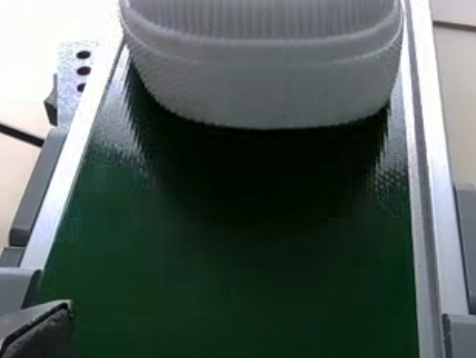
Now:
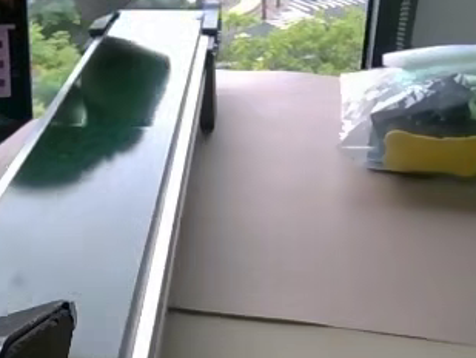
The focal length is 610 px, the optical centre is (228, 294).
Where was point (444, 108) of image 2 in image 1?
out of view
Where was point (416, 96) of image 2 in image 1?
out of view
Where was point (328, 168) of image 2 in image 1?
out of view
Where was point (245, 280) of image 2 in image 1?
out of view
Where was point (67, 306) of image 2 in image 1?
on the gripper
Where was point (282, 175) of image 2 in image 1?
out of view
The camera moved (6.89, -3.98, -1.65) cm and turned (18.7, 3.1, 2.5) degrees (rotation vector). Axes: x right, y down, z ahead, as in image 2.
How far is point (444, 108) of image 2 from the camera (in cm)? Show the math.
Same point in image 1: out of view, so can't triangulate
Depth by eye ~ 38.9 cm
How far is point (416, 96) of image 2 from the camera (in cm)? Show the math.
Same point in image 1: out of view, so can't triangulate
Depth by eye ~ 39.6 cm
